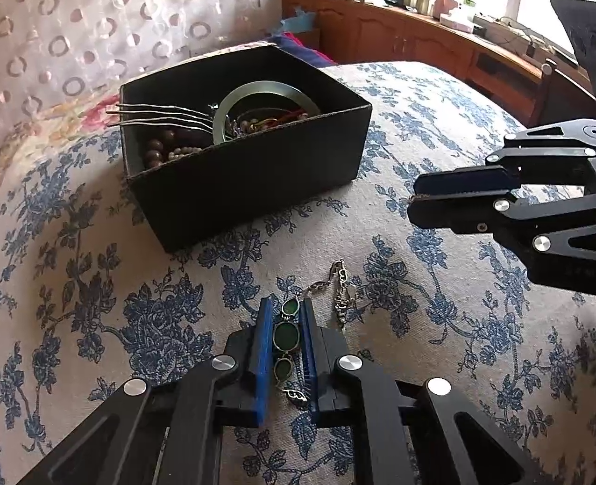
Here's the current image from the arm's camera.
For the spot at (x=382, y=353) versus the spot at (x=95, y=174), the deeper object is the spot at (x=95, y=174).
From the camera's viewpoint, the closer of the spot at (x=77, y=411) and the spot at (x=259, y=6) is the spot at (x=77, y=411).
Depth comparison of the spot at (x=349, y=461) and the spot at (x=374, y=300): the farther is the spot at (x=374, y=300).
The camera is separated from the spot at (x=181, y=53) by 62 in.
The spot at (x=374, y=300) lies at a distance from the spot at (x=95, y=174) of about 9 in.
